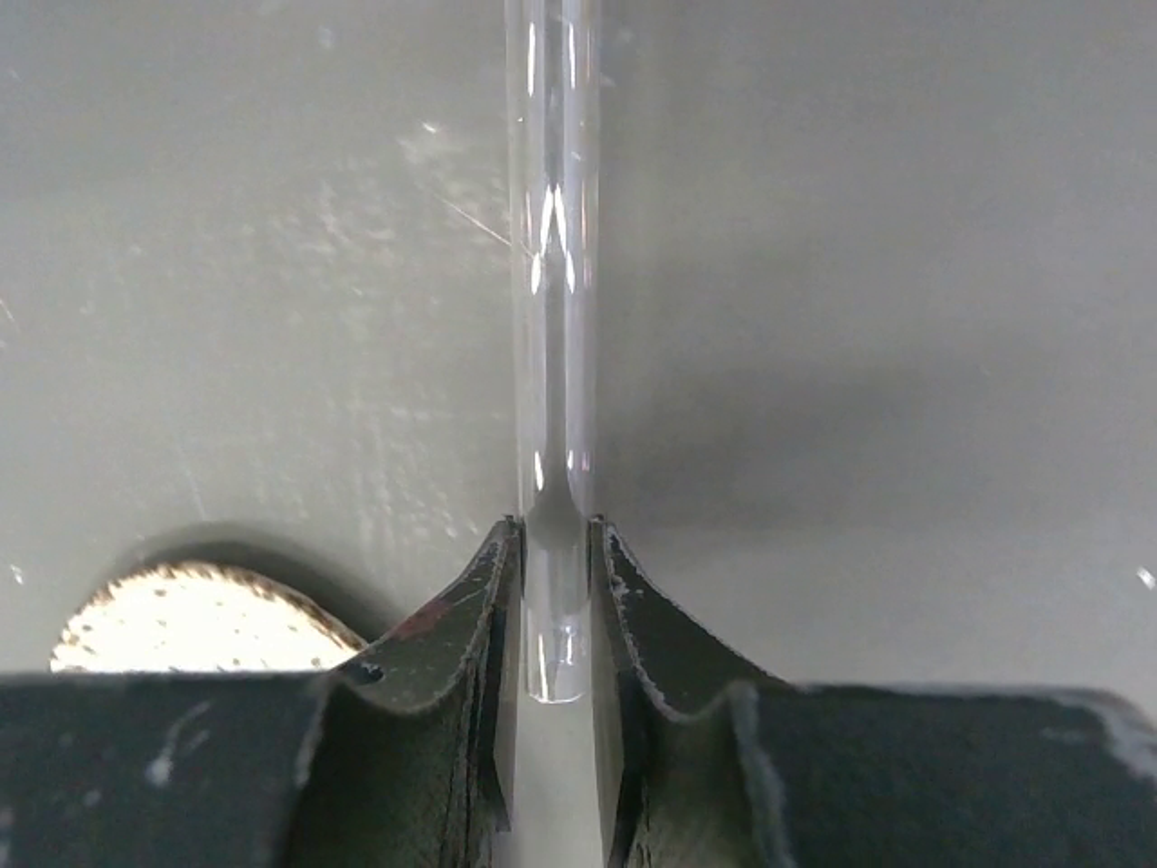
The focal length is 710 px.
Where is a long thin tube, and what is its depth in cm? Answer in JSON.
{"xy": [552, 35], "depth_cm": 12.3}
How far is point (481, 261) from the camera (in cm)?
13.8
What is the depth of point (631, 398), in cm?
14.5
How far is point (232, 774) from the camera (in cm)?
3.1
